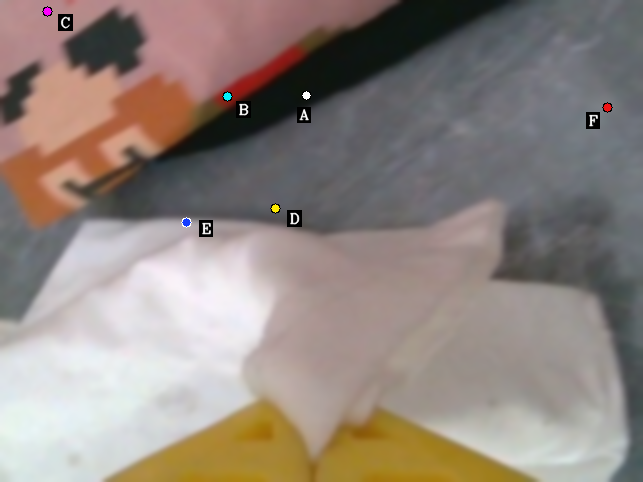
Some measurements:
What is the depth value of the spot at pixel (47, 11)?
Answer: 28.6 centimeters
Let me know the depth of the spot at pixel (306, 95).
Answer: 30.4 centimeters
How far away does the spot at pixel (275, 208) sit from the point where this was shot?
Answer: 31.5 centimeters
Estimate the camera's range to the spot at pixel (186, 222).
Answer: 32.1 centimeters
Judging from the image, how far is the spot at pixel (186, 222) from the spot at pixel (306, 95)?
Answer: 8.3 centimeters
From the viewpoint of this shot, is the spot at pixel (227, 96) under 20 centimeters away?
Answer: no
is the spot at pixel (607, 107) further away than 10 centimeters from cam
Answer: yes
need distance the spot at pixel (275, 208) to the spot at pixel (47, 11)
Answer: 13.5 centimeters
